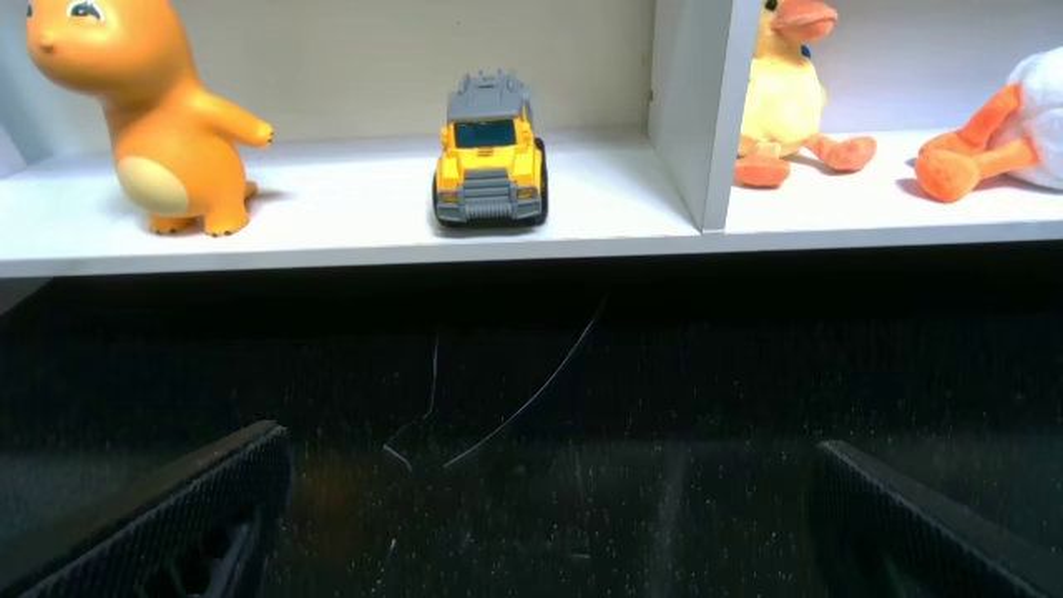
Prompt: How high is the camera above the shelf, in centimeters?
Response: It's 14.1 cm up.

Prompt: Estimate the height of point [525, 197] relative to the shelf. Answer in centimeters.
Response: Its height is 2.5 cm.

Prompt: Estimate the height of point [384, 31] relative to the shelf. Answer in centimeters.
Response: Its height is 8.1 cm.

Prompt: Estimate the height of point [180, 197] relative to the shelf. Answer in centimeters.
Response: Its height is 2.9 cm.

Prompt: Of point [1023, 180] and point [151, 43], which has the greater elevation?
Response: Point [151, 43] is higher.

